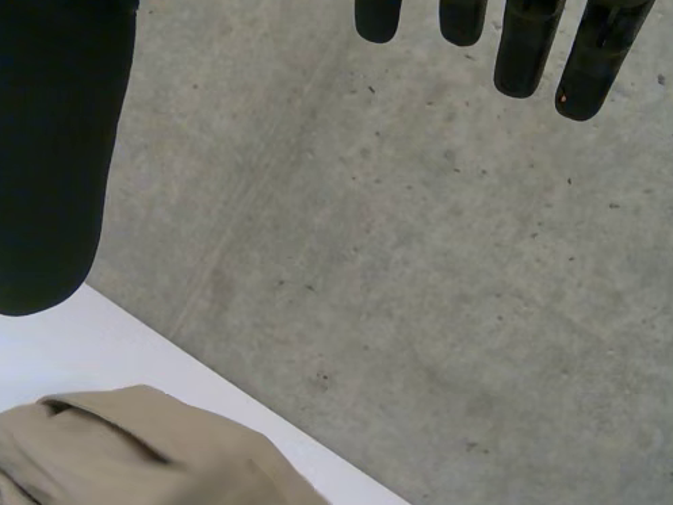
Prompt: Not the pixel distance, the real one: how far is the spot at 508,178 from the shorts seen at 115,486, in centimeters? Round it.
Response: 52 centimeters.

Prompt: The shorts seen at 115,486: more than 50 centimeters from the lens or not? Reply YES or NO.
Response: NO.

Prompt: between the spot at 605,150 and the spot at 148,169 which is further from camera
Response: The spot at 148,169.

